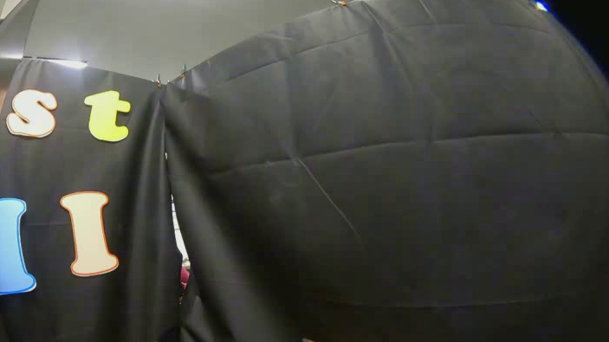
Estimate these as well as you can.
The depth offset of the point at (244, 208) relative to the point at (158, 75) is -52.5 centimeters.
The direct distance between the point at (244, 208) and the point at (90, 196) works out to 54.7 centimeters.
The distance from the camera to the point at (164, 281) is 82.0 centimeters.
